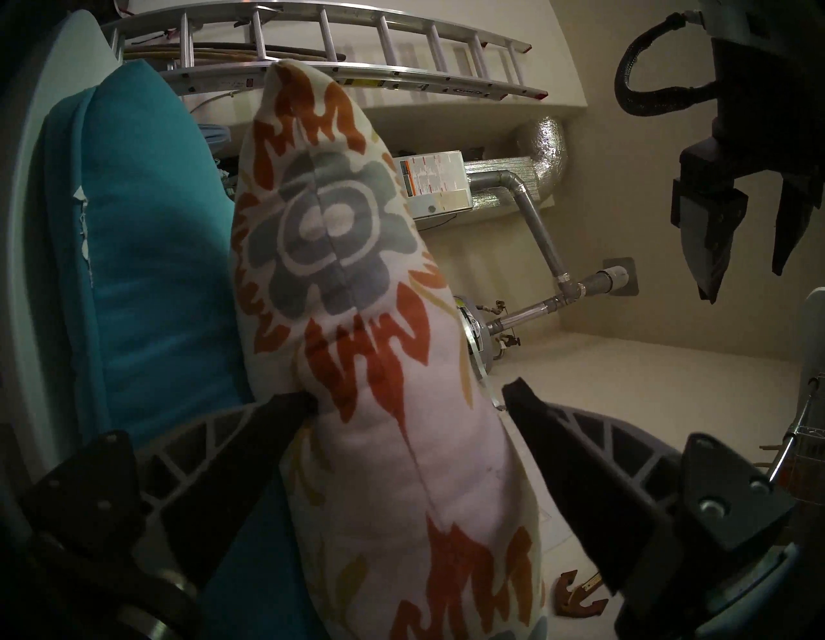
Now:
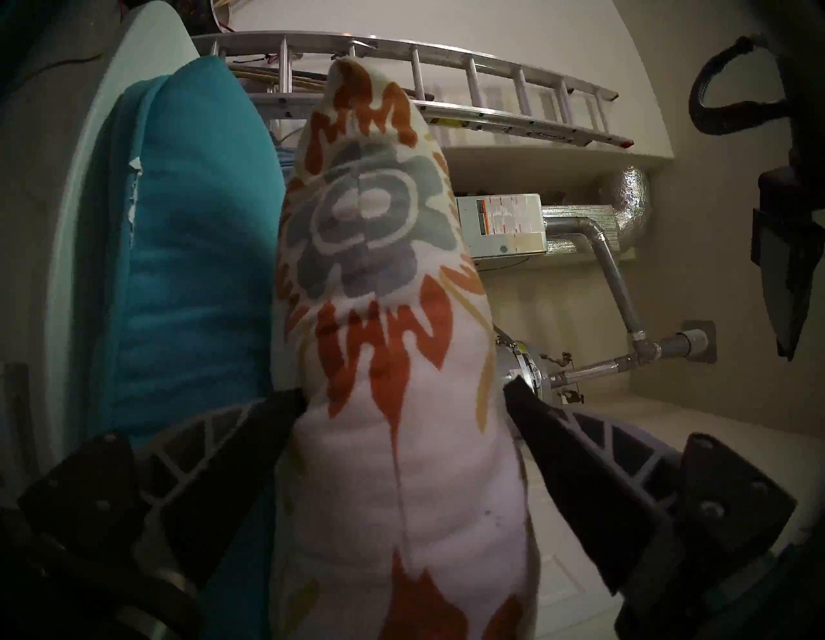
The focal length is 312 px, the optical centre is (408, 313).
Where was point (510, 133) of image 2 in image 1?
[427, 91]
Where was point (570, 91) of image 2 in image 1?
[484, 44]
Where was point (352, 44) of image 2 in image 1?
[256, 10]
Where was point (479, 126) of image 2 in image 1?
[395, 85]
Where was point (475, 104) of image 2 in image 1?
[389, 62]
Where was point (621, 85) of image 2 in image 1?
[534, 34]
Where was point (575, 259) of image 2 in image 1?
[499, 211]
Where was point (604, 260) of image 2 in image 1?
[527, 211]
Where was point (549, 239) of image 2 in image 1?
[474, 195]
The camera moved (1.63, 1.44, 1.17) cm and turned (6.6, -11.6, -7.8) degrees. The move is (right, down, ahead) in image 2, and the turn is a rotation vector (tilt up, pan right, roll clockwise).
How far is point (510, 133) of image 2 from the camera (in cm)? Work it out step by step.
Same point in image 1: (427, 91)
Lens distortion: too large to triangulate
Estimated depth ≈ 156.6 cm
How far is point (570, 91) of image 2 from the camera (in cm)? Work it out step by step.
Same point in image 1: (484, 44)
Lens distortion: too large to triangulate
Estimated depth ≈ 167.5 cm
